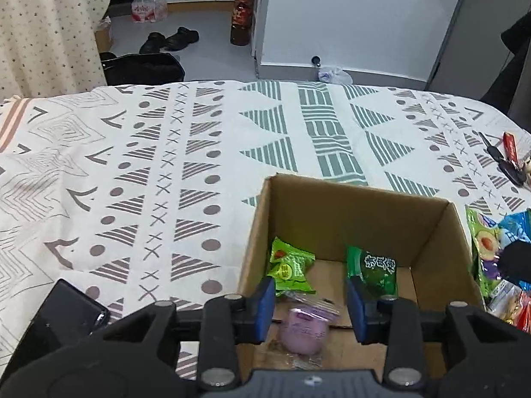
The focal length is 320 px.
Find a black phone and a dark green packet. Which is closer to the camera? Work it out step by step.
Black phone: at (65, 312), depth ≈ 21.8 cm
Dark green packet: at (373, 267), depth ≈ 26.8 cm
Depths: 21.8 < 26.8
Closer: black phone
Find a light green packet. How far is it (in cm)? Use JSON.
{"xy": [290, 266], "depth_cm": 26.1}
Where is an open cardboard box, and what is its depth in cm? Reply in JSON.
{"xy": [349, 208], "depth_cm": 26.1}
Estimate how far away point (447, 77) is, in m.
1.472
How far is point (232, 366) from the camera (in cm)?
6.5
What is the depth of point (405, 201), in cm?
25.2
